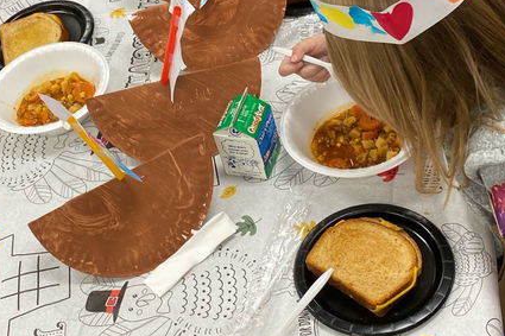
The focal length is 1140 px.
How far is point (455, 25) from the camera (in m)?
1.094
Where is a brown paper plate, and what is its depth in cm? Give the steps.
Pixel: (133, 214)
Edges: (56, 258), (212, 172)
Span in pixels = √((212 - 56)² + (258 - 172)²) = 178 px
Physical span ≈ 19.6 cm
Distance from the camera = focal length · physical span / span in pixels = 1140 · 19.6 / 178 = 125.5 cm
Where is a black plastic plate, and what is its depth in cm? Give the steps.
Pixel: (408, 304)
Edges: (301, 297), (453, 258)
Span in pixels = √((453 - 301)² + (297 - 258)²) = 157 px
Physical span ≈ 15.8 cm
Distance from the camera = focal length · physical span / span in pixels = 1140 · 15.8 / 157 = 114.7 cm
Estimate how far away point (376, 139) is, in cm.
127.0
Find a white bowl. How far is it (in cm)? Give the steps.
Pixel: (315, 116)
Edges: (294, 101), (368, 176)
Span in pixels = √((368 - 294)² + (176 - 101)²) = 105 px
Physical span ≈ 12.2 cm
Distance from the camera = focal length · physical span / span in pixels = 1140 · 12.2 / 105 = 132.5 cm
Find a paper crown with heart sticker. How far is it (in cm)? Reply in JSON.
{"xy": [411, 2], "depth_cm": 105.8}
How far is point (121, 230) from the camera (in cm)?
125.5
